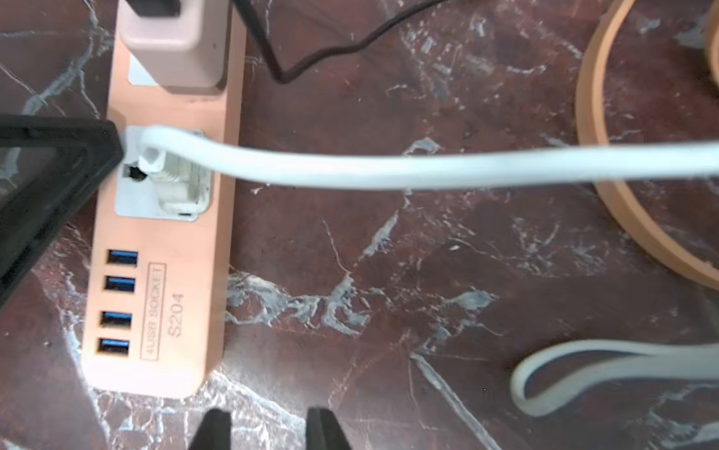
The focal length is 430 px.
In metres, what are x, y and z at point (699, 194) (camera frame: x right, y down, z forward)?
(0.135, -0.013, 0.212)

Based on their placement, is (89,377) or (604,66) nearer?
(89,377)

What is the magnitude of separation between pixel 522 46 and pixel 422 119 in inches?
2.08

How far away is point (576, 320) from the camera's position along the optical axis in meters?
0.205

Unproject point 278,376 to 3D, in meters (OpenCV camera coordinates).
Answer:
(-0.036, 0.060, 0.190)

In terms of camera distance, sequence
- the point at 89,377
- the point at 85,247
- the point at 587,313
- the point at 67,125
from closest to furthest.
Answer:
the point at 67,125 → the point at 89,377 → the point at 85,247 → the point at 587,313

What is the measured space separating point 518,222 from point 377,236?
5.9 centimetres

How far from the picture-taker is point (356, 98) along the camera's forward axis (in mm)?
197

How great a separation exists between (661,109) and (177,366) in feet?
0.724

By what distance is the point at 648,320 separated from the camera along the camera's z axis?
208 millimetres

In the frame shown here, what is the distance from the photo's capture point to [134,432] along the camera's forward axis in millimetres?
182

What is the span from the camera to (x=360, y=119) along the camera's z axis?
7.78 inches

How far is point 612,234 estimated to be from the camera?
208 millimetres

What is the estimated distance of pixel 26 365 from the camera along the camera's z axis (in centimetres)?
17.7

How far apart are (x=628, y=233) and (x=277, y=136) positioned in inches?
5.92

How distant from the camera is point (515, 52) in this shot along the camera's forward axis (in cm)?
20.6

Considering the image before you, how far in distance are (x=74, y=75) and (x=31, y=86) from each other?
22 millimetres

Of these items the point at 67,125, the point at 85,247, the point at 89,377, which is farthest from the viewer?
the point at 85,247

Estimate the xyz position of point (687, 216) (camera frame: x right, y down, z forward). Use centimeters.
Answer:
(12.9, -0.5, 21.1)

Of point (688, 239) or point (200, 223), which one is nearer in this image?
point (200, 223)

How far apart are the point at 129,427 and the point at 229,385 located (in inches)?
1.88

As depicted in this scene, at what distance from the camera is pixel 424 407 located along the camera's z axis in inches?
7.76

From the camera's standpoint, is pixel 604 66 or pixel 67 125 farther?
pixel 604 66
